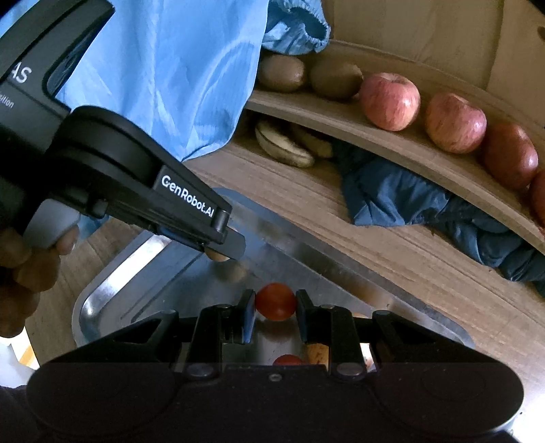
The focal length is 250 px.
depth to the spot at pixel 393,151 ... 20.3 cm
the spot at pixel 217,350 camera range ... 6.5 cm
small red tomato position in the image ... 275,301
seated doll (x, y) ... Seated doll not found
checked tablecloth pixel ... Not found
